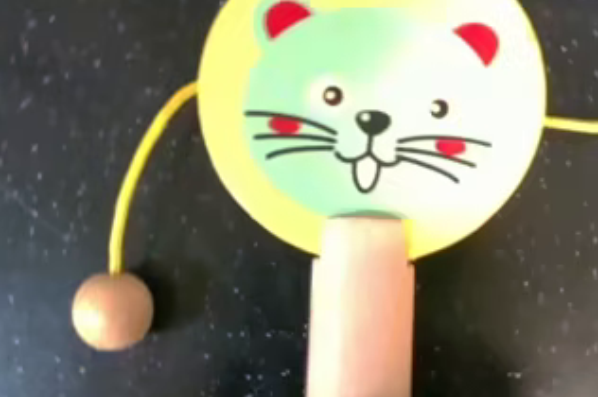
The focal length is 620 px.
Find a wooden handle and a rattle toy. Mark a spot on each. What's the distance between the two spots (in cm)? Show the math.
Wooden handle: at (360, 339), depth ≈ 8.5 cm
Rattle toy: at (368, 91), depth ≈ 8.6 cm
Gap across the image ≈ 3.4 cm
Depth gap = 8.6 - 8.5 = 0.1 cm
Total distance = sqrt(gap across the image^2 + depth gap^2) = sqrt(3.4^2 + 0.1^2) = 3.4 cm
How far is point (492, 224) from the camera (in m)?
0.098
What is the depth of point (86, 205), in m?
0.099
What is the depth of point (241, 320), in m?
0.099
